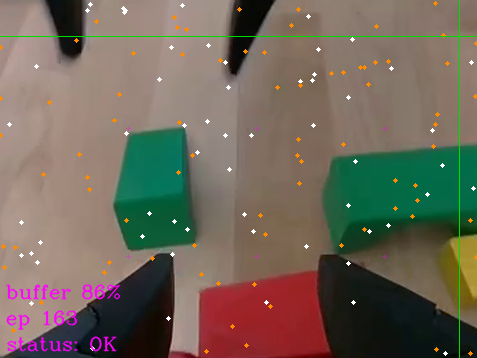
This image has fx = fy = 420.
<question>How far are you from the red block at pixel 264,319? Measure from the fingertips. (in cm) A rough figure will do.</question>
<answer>5 centimetres</answer>
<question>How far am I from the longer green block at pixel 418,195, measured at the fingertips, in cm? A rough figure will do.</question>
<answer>8 centimetres</answer>
